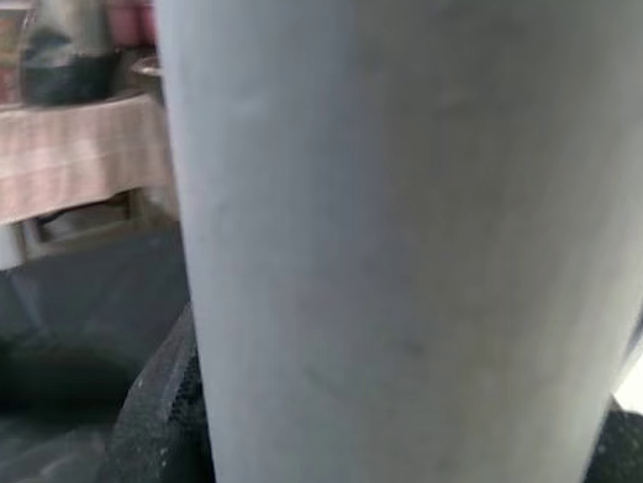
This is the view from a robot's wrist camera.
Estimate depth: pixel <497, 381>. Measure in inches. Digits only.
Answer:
2
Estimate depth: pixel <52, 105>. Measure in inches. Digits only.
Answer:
26
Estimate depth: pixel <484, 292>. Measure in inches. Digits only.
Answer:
2
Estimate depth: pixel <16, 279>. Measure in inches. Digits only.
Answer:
13
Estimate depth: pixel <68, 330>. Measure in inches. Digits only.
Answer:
11
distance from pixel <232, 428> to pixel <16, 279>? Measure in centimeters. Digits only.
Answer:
33
